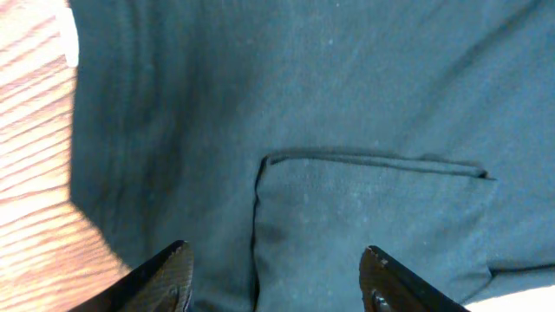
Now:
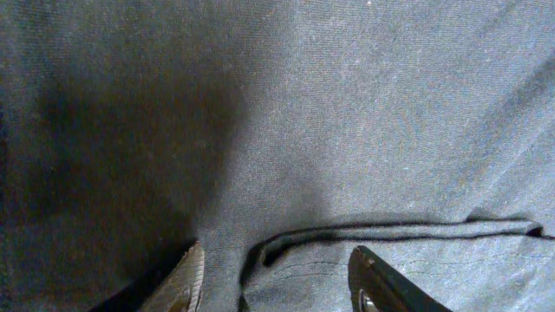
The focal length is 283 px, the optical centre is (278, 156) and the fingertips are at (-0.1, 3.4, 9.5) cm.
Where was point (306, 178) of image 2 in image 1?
[299, 116]
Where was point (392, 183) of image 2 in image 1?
[361, 126]
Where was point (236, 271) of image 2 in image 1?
[252, 175]
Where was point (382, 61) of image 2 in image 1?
[348, 42]
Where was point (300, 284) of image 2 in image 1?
[296, 192]
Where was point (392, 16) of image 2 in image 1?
[354, 13]
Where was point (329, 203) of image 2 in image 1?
[315, 135]
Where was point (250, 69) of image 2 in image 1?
[263, 44]
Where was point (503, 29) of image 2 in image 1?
[437, 20]
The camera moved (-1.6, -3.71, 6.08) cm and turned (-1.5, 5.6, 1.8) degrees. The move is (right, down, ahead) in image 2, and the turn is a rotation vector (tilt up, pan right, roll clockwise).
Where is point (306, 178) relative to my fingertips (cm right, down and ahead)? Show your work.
Match in image 1: (299, 116)
Lens distortion: small
With the camera's turn undone = (299, 116) rotated by (1.5, -5.6, -1.8) degrees = (270, 108)
Disparity in y = 108 − 178 = -70 px
Pixels from centre = 108 − 156 = -48 px
Depth = (focal length × move down − pixels from centre × move ahead) / disparity = (283 × (-3.71) − (-48) × 6.08) / (-70) = (-1049.93 − (-291.84)) / (-70) = -758.09 / (-70) = 10.8 cm
Right of the camera = (x − centre x) × depth / focal length = (306 − 278) × 10.8 / 283 = 1.1 cm
Down from the camera = (y − centre y) × depth / focal length = (178 − 156) × 10.8 / 283 = 0.8 cm
Offset = (right, down, depth) − fingertips = (1.1, 0.8, 10.8) − (-0.1, 3.4, 9.5) = (1.2, -2.6, 1.3) cm
If I closed now, would that point be between the fingertips? no
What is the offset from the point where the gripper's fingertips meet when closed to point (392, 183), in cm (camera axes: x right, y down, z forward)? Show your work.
Match in image 1: (361, 126)
Lens distortion: small
With the camera's turn undone = (361, 126) rotated by (1.5, -5.6, -1.8) degrees = (331, 117)
Disparity in y = 117 − 183 = -66 px
Pixels from centre = 117 − 156 = -39 px
Depth = (focal length × move down − pixels from centre × move ahead) / disparity = (283 × (-3.71) − (-39) × 6.08) / (-66) = (-1049.93 − (-237.12)) / (-66) = -812.81 / (-66) = 12.3 cm
Right of the camera = (x − centre x) × depth / focal length = (392 − 278) × 12.3 / 283 = 5.0 cm
Down from the camera = (y − centre y) × depth / focal length = (183 − 156) × 12.3 / 283 = 1.2 cm
Offset = (right, down, depth) − fingertips = (5.0, 1.2, 12.3) − (-0.1, 3.4, 9.5) = (5.1, -2.2, 2.8) cm
If I closed now, would that point be between the fingertips? no
